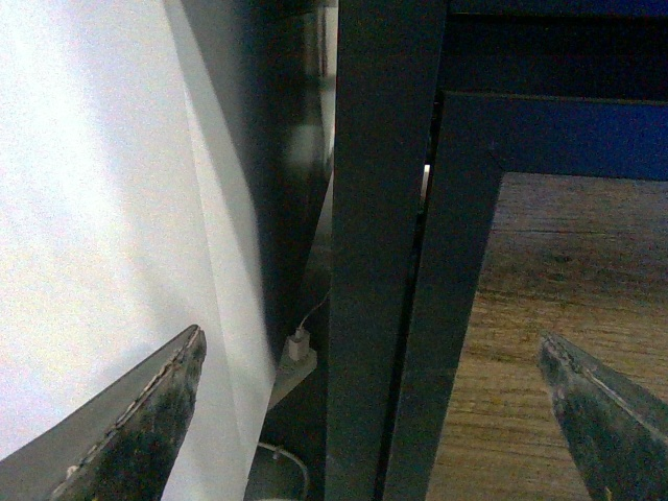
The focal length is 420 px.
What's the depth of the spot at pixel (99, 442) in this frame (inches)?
2.5 inches
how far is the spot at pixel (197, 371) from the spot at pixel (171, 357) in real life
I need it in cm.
1.5 centimeters
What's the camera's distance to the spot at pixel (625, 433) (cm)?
7.5 centimeters
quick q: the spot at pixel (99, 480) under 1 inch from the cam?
no
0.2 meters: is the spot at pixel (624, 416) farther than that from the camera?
no
